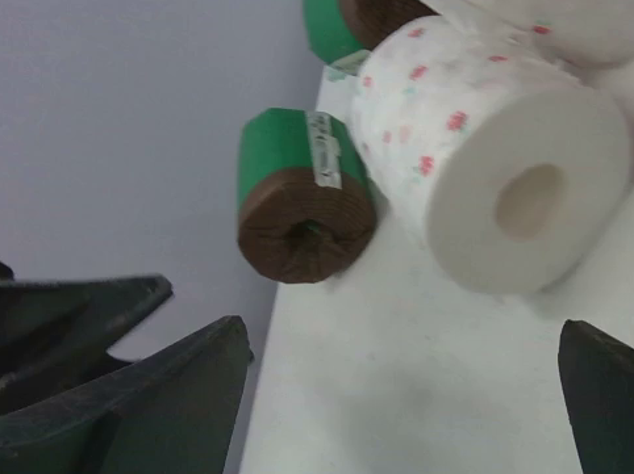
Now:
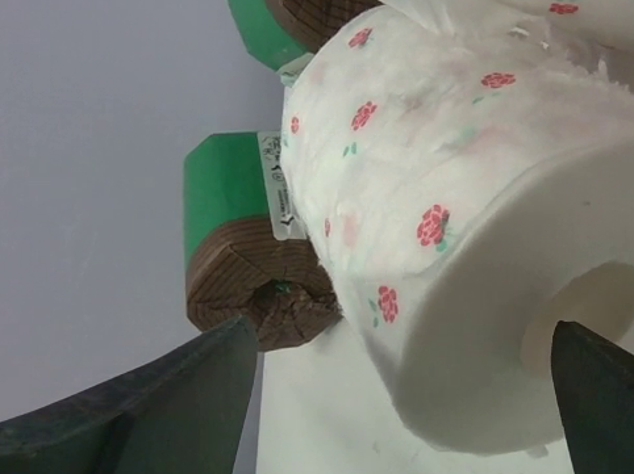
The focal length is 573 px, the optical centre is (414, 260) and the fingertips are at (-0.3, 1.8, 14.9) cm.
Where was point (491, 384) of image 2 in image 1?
[479, 229]
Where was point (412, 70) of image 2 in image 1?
[449, 50]
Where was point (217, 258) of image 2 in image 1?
[272, 193]
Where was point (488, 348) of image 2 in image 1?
[480, 203]
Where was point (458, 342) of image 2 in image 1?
[463, 191]
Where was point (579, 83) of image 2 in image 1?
[542, 64]
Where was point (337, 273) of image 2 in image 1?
[392, 159]
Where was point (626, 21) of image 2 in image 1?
[577, 43]
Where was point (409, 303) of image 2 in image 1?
[440, 160]
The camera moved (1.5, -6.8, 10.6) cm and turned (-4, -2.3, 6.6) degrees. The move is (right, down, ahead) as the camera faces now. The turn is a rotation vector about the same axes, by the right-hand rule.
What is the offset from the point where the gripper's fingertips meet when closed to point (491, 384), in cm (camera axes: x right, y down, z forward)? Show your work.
Same point in image 1: (479, 229)
Lens distortion: small
With the camera's turn undone = (479, 229) rotated by (4, 2.3, -6.6) degrees = (497, 180)
Parallax in y = 180 − 384 = -204 px
Pixels from centre = 180 − 260 = -80 px
Depth = (focal length × move down − pixels from centre × move ahead) ÷ parallax = (573 × (-6.8) − (-80) × 10.6) ÷ (-204) = (-3896.4 − (-848)) ÷ (-204) = -3048.4 ÷ (-204) = 14.9 cm
Right of the camera = (x − centre x) × depth ÷ focal length = (491 − 414) × 14.9 ÷ 573 = 2.0 cm
Down from the camera = (y − centre y) × depth ÷ focal length = (384 − 260) × 14.9 ÷ 573 = 3.2 cm
From the fingertips = (right, down, depth) − fingertips = (2.0, 3.2, 14.9) − (-0.3, 1.8, 14.9) = (2.3, 1.4, 0.0) cm
Would the fingertips close on that exact spot? maybe
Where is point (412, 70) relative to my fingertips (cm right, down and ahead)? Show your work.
Same point in image 1: (449, 50)
Lens distortion: small
With the camera's turn undone = (449, 50) rotated by (4, 2.3, -6.6) degrees = (446, -1)
Parallax in y = -1 − 70 = -71 px
Pixels from centre = -1 − 260 = -261 px
Depth = (focal length × move down − pixels from centre × move ahead) ÷ parallax = (573 × (-6.8) − (-261) × 10.6) ÷ (-71) = (-3896.4 − (-2766.6)) ÷ (-71) = -1129.8 ÷ (-71) = 15.9 cm
Right of the camera = (x − centre x) × depth ÷ focal length = (412 − 414) × 15.9 ÷ 573 = -0.1 cm
Down from the camera = (y − centre y) × depth ÷ focal length = (70 − 260) × 15.9 ÷ 573 = -5.3 cm
From the fingertips = (right, down, depth) − fingertips = (-0.1, -5.3, 15.9) − (-0.3, 1.8, 14.9) = (0.2, -7.1, 1.0) cm
Would the fingertips close on that exact spot? no
